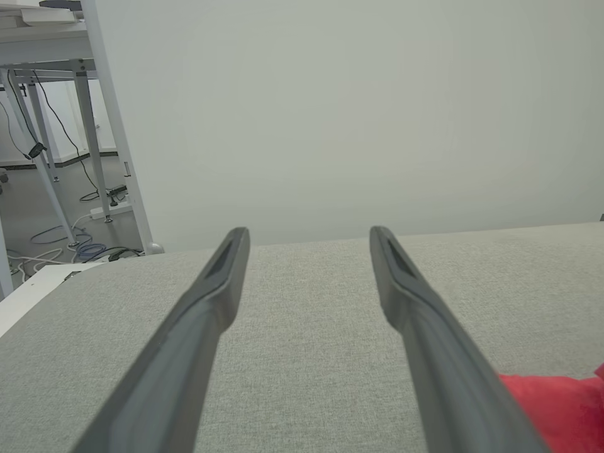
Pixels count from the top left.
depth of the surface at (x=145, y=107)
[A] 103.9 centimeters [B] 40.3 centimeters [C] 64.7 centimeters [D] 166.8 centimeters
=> [C]
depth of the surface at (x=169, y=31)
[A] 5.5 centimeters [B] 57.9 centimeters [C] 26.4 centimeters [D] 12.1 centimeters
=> [B]
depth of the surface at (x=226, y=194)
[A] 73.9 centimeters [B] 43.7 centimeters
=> [A]
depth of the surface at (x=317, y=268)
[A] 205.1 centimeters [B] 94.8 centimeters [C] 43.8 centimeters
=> [C]
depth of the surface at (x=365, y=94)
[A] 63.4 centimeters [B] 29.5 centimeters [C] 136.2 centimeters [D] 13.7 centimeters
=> [A]
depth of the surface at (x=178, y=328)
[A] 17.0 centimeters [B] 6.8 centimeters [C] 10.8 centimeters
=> [B]
